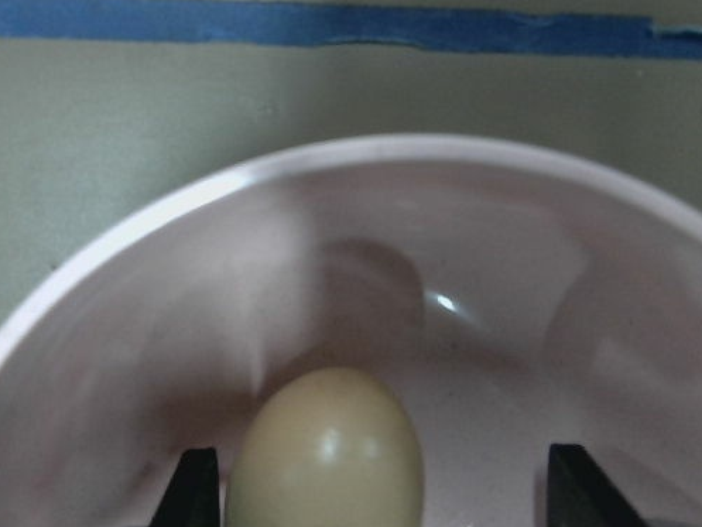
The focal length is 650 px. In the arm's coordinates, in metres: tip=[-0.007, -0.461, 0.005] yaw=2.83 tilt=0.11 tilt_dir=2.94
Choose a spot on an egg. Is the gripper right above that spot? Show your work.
Egg: at (325, 478)
Where the gripper would land: (379, 474)
Gap right in the picture ≈ -0.015 m
Gap up in the picture ≈ 0.014 m
Picture right, in the arm's axes = (cos(yaw), sin(yaw)) = (cos(2.83), sin(2.83)) = (-0.952, 0.307)
Picture up, in the arm's axes = (-sin(yaw), cos(yaw)) = (-0.307, -0.952)
Move = gap right * picture right + gap up * picture up = -0.015 * (-0.952, 0.307) + 0.014 * (-0.307, -0.952) = (0.010, -0.018) m
Target = tip + move = (-0.007, -0.461) + (0.010, -0.018) = (0.003, -0.479) m
Length of the move = sqrt(0.010^2 + (-0.018)^2) = 0.021 m
Lined up (within 0.02 m)? 0.021 >= 0.02, so no
